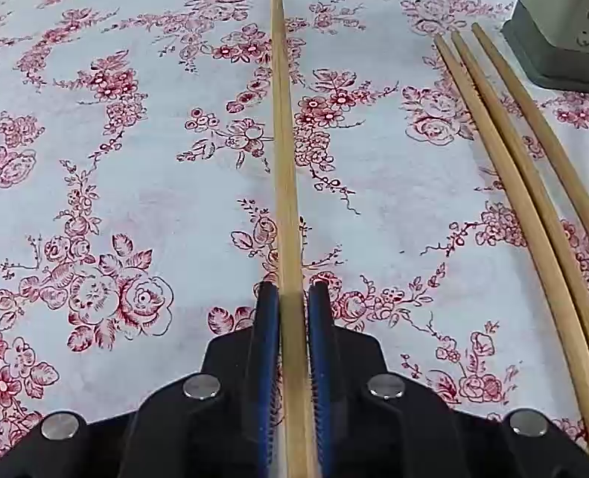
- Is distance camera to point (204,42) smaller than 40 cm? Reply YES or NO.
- YES
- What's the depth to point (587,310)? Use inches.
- Around 5 in
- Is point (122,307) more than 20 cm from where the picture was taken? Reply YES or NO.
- NO
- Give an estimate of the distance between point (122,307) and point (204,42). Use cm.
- Around 13 cm
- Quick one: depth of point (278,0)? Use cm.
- Around 21 cm
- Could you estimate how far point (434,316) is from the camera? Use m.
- Around 0.13 m
